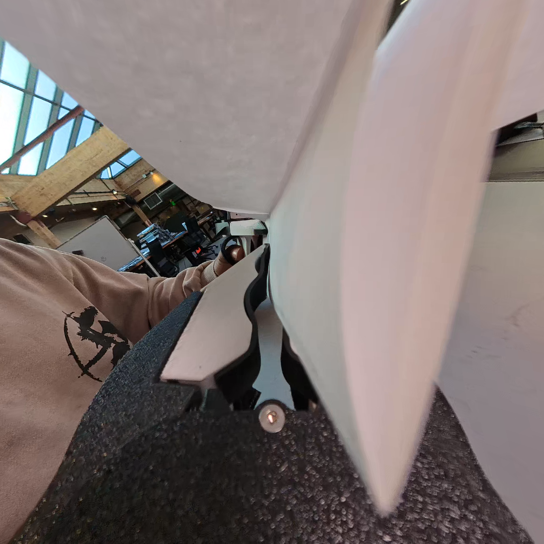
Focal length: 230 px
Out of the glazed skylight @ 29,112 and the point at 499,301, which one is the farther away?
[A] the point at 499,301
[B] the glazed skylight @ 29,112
[B] the glazed skylight @ 29,112
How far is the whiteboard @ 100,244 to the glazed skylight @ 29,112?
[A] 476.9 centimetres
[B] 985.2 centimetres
[A] 476.9 centimetres
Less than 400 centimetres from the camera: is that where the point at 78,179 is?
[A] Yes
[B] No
[B] No
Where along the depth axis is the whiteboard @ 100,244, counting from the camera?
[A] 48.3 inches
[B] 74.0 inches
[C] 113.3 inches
[C] 113.3 inches
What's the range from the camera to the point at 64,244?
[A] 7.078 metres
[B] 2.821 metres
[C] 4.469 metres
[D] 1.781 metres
[B] 2.821 metres
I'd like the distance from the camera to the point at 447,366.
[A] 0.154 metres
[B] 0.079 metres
[A] 0.154 metres
